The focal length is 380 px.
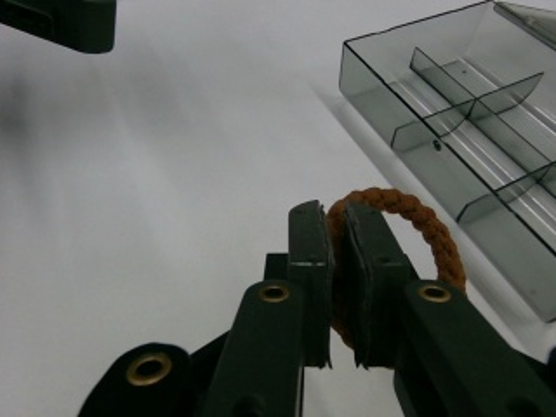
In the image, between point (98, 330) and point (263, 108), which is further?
point (263, 108)

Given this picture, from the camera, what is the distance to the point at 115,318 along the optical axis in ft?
0.58

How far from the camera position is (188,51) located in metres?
0.30

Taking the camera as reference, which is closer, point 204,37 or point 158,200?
point 158,200

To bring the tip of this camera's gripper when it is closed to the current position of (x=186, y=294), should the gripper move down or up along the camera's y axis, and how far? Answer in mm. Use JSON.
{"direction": "down", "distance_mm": 35}

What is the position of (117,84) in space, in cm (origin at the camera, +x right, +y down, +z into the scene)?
(-11.5, -8.9, 27.7)

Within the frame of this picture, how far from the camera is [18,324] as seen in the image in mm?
177

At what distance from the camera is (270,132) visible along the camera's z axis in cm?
24.5

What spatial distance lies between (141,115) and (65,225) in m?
0.09

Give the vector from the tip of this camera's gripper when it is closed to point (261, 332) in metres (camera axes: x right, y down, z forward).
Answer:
(-0.018, 0.012, -0.055)

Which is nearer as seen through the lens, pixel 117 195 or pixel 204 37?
pixel 117 195

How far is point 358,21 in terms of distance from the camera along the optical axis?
32.0 centimetres

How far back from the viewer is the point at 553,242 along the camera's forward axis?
0.624ft

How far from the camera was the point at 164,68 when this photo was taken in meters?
0.29

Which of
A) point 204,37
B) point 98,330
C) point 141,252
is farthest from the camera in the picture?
point 204,37

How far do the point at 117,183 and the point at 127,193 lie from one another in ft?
0.04

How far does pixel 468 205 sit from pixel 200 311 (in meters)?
0.14

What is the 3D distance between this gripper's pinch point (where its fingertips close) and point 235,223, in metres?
0.10

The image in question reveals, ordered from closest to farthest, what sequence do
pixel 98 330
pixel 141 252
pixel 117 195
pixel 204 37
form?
1. pixel 98 330
2. pixel 141 252
3. pixel 117 195
4. pixel 204 37

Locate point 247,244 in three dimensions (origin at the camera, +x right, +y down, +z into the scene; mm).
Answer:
(-15, 18, 198)

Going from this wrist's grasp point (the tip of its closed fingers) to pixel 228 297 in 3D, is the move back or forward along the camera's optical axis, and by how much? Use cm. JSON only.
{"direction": "forward", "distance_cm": 6.9}

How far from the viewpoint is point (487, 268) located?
185mm

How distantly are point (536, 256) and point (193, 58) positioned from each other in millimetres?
261

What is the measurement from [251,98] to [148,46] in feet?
0.35

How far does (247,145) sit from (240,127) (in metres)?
0.02

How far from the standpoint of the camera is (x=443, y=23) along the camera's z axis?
9.65 inches

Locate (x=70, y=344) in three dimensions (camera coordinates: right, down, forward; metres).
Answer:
(-0.091, 0.060, 0.171)
